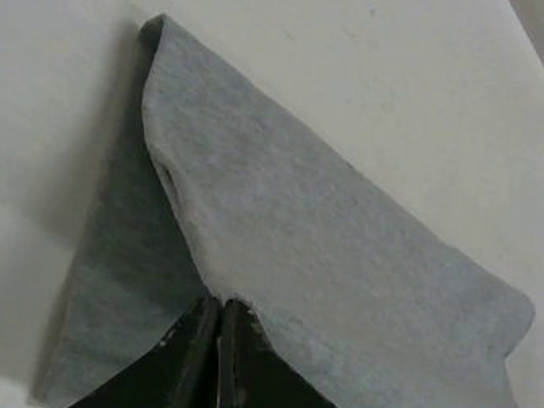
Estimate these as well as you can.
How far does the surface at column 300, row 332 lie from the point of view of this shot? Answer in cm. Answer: 28.1 cm
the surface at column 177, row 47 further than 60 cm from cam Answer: no
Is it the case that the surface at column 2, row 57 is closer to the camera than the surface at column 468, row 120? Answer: yes
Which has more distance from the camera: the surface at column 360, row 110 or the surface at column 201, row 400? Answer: the surface at column 360, row 110
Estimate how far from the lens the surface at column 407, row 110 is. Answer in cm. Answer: 42.3 cm
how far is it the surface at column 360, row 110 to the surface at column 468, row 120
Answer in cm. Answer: 16.7 cm
